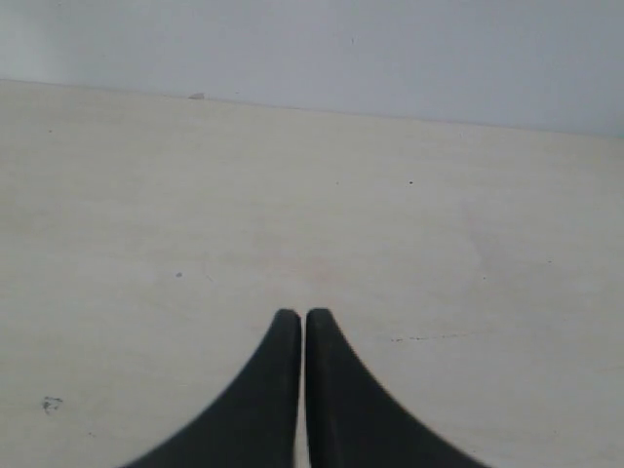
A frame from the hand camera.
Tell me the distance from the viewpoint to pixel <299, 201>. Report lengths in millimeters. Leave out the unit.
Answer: 499
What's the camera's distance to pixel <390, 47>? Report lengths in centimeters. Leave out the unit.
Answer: 62.5
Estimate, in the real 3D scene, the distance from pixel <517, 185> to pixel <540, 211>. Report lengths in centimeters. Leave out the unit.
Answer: 5.2
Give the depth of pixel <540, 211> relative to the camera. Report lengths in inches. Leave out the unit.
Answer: 19.9
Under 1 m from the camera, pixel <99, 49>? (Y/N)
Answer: Y.
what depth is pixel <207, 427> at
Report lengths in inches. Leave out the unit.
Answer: 2.7
